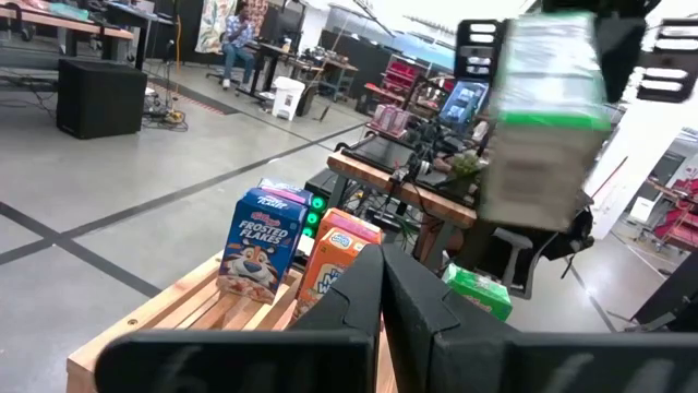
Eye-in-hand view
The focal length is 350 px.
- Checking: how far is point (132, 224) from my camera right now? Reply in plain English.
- It's roughly 6.9 ft from the lens.
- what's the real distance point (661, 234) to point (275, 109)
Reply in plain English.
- roughly 20.3 ft
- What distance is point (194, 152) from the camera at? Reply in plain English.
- That's 11.3 ft.
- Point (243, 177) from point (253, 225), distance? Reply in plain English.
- It's about 10.0 ft.
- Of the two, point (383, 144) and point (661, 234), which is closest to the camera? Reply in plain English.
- Point (383, 144) is the nearer one.
